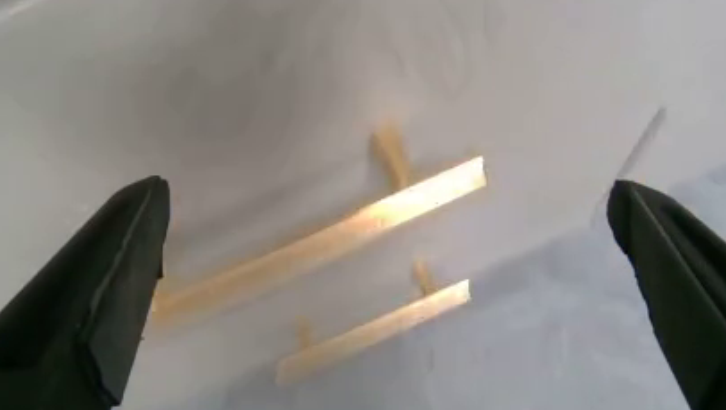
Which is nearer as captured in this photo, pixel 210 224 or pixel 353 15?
pixel 353 15

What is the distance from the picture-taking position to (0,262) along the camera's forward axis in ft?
0.642

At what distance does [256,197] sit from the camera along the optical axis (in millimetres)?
233

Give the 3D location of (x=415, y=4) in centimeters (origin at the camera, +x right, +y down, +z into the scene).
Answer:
(1.6, -6.1, 17.8)

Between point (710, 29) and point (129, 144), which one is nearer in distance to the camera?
point (129, 144)

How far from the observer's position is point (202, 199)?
0.218 metres

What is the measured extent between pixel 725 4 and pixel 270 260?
0.780ft

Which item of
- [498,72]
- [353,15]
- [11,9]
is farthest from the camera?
[498,72]

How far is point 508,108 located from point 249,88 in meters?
0.130

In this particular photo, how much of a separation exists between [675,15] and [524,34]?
0.087m

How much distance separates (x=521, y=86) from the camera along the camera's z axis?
0.816 feet

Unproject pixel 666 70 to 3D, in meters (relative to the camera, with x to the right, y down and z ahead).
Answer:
(0.154, -0.068, 0.300)

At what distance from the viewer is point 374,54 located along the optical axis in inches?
7.48

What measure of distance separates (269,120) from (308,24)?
0.041 m

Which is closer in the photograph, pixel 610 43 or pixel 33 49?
pixel 33 49

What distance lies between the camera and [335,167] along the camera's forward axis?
9.39 inches

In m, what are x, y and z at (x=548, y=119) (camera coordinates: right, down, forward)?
(0.090, -0.042, 0.288)

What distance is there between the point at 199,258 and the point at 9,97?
126 mm

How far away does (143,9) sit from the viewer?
5.41 inches

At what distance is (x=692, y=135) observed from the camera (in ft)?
1.343

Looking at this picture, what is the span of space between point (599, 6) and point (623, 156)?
0.185 metres

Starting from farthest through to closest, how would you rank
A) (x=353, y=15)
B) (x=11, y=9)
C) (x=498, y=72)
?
(x=498, y=72), (x=353, y=15), (x=11, y=9)

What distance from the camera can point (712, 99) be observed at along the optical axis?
36.8 cm
